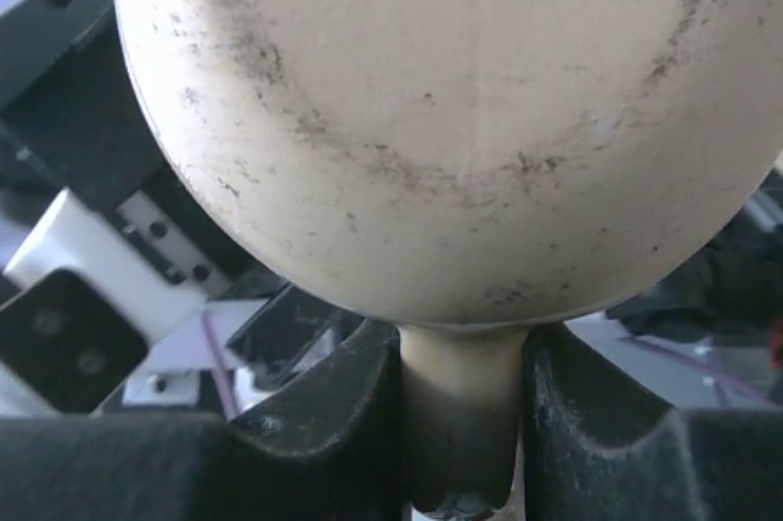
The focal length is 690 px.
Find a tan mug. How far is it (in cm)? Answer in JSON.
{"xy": [471, 46], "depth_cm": 8.2}
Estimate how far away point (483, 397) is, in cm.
11.0
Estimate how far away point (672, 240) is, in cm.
9.3
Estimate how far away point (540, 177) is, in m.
0.085
